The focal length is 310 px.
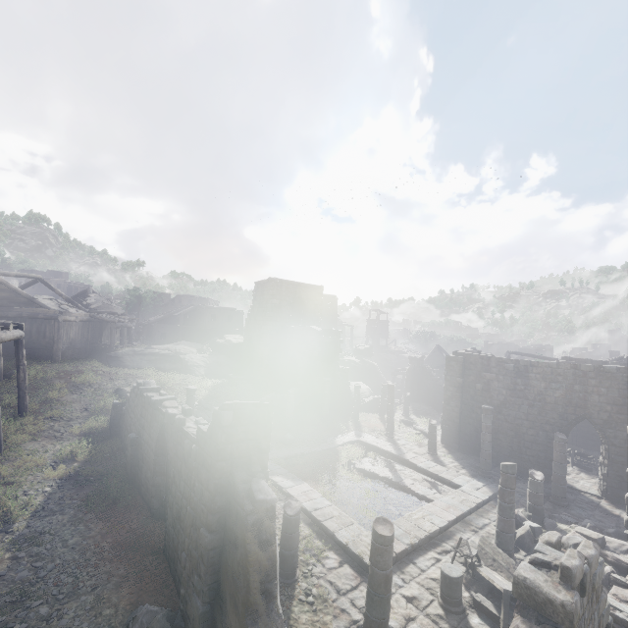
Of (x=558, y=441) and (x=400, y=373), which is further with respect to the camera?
(x=400, y=373)

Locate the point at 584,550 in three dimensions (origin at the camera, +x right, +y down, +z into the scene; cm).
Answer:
(488, 427, 566)

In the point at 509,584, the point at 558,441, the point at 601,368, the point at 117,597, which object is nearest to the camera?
the point at 117,597

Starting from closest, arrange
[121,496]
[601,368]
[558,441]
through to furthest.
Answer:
[121,496]
[558,441]
[601,368]

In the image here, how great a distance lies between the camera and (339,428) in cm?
2336

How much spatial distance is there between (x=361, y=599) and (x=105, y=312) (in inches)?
1412

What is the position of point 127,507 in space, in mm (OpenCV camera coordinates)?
(-6972, 7228, 11711)

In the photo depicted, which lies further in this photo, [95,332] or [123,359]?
[95,332]

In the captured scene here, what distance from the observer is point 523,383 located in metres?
19.6

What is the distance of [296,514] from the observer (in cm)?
960

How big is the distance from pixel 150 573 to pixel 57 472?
733cm

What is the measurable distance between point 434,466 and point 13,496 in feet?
63.1

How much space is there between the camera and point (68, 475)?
13.3 meters

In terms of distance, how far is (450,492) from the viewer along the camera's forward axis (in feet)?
54.1

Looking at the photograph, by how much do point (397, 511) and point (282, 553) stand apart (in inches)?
270

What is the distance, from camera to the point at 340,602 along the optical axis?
897 cm

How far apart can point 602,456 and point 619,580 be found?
940 centimetres

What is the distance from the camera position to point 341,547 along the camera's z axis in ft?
36.2

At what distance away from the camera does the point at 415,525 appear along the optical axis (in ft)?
40.6

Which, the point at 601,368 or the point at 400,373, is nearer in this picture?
the point at 601,368

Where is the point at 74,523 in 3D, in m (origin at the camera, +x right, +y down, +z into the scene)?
(-8.03, 7.01, 10.51)

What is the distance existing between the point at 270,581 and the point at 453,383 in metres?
19.8

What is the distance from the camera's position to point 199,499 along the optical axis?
7.07m
